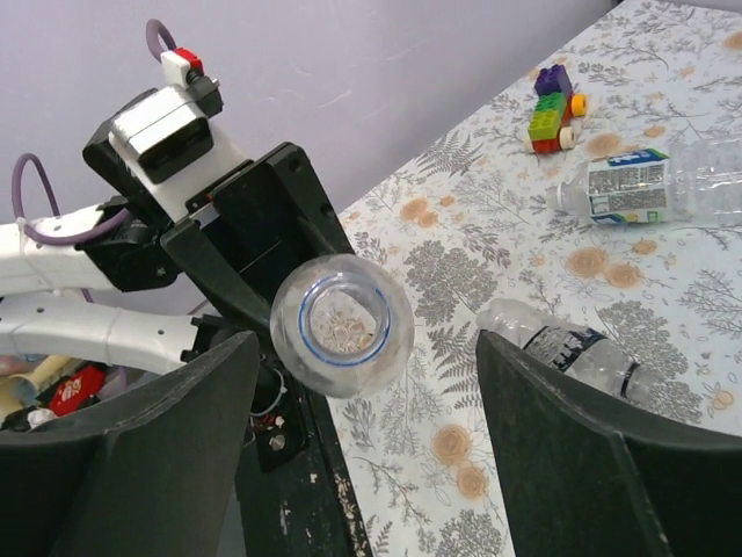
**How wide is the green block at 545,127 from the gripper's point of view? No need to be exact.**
4 cm

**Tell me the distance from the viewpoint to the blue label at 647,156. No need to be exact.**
43 cm

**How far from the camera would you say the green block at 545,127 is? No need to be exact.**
57 cm

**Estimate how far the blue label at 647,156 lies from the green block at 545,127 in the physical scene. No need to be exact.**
16 cm

